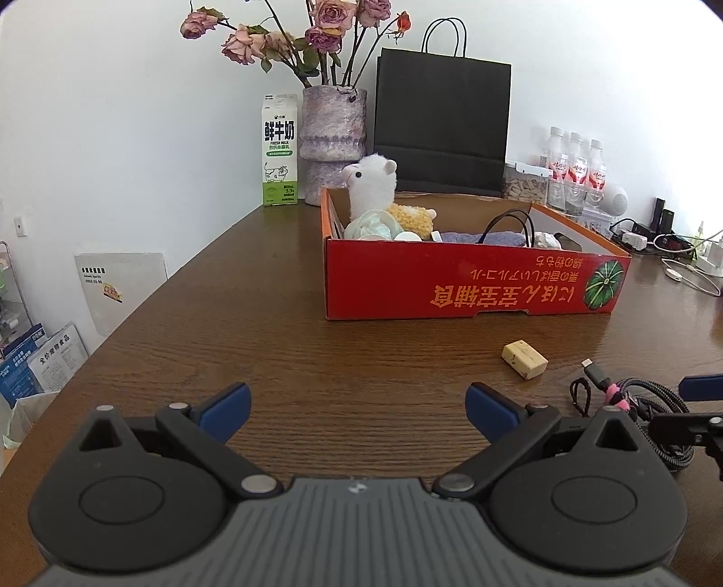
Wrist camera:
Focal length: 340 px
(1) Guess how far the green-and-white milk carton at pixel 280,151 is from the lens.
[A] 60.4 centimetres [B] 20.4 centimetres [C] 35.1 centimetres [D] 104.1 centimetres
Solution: [A]
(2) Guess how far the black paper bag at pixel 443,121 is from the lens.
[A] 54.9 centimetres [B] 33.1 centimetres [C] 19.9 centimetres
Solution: [A]
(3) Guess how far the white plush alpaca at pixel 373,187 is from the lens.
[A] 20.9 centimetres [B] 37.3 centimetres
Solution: [B]
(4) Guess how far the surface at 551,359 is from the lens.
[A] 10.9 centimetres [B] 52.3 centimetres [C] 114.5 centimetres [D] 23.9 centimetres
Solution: [D]
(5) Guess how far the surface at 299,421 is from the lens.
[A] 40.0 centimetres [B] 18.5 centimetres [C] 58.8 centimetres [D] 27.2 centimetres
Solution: [B]
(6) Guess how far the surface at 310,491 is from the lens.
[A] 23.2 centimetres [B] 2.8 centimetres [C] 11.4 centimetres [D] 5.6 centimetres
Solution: [D]
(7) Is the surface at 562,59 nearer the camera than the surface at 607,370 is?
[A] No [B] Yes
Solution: [A]
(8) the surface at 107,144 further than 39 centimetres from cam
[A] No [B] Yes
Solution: [B]
